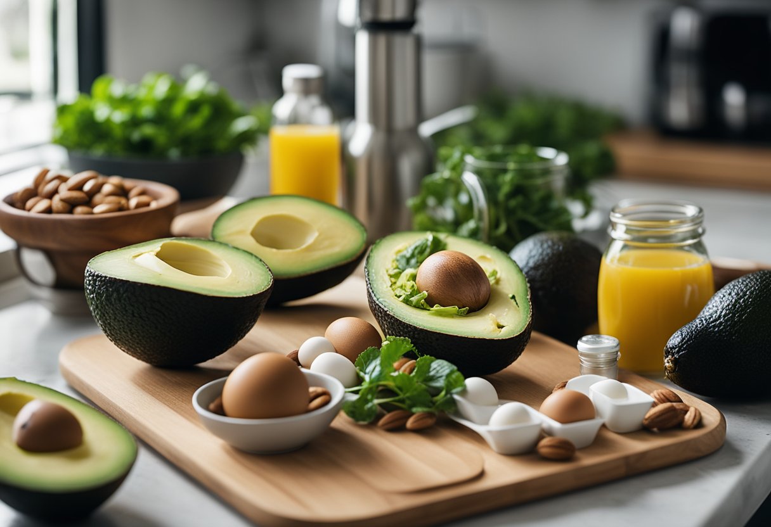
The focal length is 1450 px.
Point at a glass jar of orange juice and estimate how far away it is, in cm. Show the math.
Position in the image: (652, 278)
Opposite edges: (634, 370), (667, 201)
Size in the image = sqrt((667 - 634)^2 + (370 - 201)^2) = 172 px
Actual size: about 12.1 cm
Distance = focal length * actual size / size in the image = 1450 * 12.1 / 172 = 102.0 cm
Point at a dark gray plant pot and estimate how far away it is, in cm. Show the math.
Position in the image: (170, 171)
Opposite edges: (70, 163), (236, 178)
Size in the image = sqrt((236 - 70)^2 + (178 - 163)^2) = 167 px
Actual size: about 15.0 cm
Distance = focal length * actual size / size in the image = 1450 * 15.0 / 167 = 130.2 cm
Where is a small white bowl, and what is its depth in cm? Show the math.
Position in the image: (270, 428)
Opposite edges: (203, 424), (336, 415)
Size in the image = sqrt((336 - 203)^2 + (424 - 415)^2) = 133 px
Actual size: about 7.8 cm
Distance = focal length * actual size / size in the image = 1450 * 7.8 / 133 = 85.0 cm
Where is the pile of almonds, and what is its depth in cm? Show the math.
Position in the image: (81, 194)
Opposite edges: (14, 194), (153, 200)
Size in the image = sqrt((153 - 14)^2 + (200 - 194)^2) = 139 px
Actual size: about 10.6 cm
Distance = focal length * actual size / size in the image = 1450 * 10.6 / 139 = 110.6 cm
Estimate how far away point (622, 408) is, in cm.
88.7
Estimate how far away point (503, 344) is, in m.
0.928
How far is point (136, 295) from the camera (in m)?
0.923
